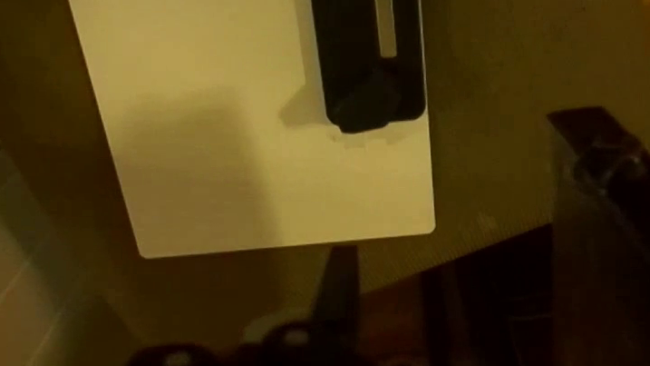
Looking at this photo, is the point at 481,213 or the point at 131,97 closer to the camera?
the point at 131,97

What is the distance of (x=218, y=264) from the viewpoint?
1.557 ft

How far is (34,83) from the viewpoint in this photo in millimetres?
427

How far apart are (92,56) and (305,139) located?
0.131 metres

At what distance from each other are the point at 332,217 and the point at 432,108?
0.100 metres

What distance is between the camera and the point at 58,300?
80.0 centimetres

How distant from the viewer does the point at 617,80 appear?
16.06 inches

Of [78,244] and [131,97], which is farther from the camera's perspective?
[78,244]

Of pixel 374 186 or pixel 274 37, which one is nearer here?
pixel 274 37

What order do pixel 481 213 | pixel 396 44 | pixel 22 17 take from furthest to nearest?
pixel 481 213 > pixel 22 17 > pixel 396 44

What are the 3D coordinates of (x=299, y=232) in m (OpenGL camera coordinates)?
(-0.016, -0.033, -0.454)

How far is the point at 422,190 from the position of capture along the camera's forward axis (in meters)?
0.434

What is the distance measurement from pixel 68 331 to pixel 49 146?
1.412 ft

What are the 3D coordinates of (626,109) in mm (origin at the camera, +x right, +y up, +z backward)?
(199, 49, -418)

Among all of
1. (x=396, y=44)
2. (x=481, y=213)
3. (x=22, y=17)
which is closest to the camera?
(x=396, y=44)

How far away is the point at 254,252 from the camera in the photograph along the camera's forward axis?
0.469 meters

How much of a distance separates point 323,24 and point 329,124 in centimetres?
6.6

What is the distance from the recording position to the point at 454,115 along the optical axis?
41.7cm

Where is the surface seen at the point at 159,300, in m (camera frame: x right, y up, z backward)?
(-0.116, -0.083, -0.492)

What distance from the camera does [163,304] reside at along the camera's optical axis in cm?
49.5

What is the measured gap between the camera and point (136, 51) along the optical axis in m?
0.408

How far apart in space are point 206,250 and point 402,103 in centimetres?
17.0

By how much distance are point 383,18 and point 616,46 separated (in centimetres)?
15.1
